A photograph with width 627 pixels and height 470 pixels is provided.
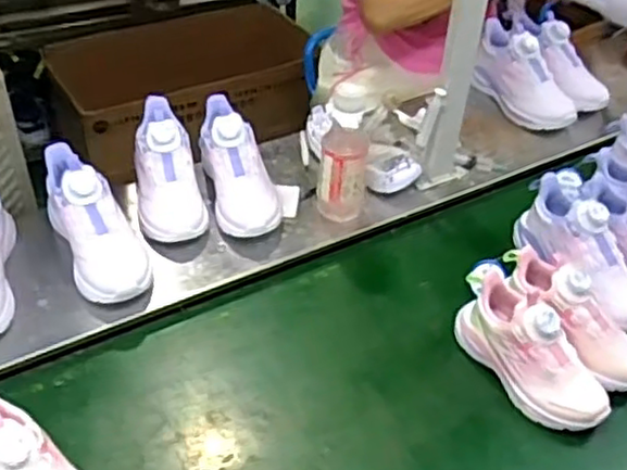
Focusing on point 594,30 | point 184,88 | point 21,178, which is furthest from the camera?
point 184,88

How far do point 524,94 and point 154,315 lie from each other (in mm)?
729

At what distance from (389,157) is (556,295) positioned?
13.54 inches

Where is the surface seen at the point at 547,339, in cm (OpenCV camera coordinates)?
(25.5, 11.4, 81.1)

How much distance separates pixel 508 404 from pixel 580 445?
0.088 m

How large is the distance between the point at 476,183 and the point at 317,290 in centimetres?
31.8

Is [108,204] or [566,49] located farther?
[566,49]

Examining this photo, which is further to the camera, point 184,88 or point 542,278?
point 184,88

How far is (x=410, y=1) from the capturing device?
1277 mm

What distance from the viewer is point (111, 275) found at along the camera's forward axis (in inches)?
34.12

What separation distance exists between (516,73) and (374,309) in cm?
54.0

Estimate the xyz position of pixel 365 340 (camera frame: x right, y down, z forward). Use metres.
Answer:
(0.064, 0.129, 0.913)

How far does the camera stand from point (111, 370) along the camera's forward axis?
0.856 metres

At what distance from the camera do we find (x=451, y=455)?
80.0 cm

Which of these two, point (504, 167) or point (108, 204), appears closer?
point (108, 204)

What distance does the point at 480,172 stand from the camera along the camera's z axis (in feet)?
3.700

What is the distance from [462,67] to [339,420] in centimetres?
47.8

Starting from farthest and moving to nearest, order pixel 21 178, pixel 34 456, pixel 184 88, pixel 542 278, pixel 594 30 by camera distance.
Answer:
pixel 184 88, pixel 594 30, pixel 21 178, pixel 542 278, pixel 34 456

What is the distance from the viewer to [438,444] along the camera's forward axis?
81.1cm

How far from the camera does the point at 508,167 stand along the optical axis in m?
1.134

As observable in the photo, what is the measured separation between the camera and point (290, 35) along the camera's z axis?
88.54 inches

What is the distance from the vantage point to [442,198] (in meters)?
1.079

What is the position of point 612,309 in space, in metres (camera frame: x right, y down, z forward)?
(0.366, 0.092, 0.908)
